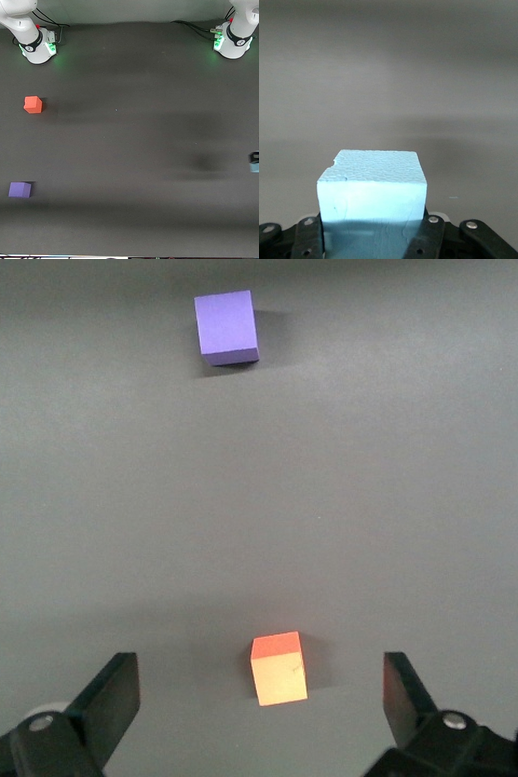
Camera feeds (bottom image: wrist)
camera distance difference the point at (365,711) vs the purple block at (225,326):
4.4 inches
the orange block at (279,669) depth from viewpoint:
19.9 inches
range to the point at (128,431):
20.9 inches
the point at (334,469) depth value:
20.6 inches
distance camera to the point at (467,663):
21.7 inches
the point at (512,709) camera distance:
21.9 inches
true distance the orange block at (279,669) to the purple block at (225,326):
15.8 inches
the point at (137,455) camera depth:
21.1 inches
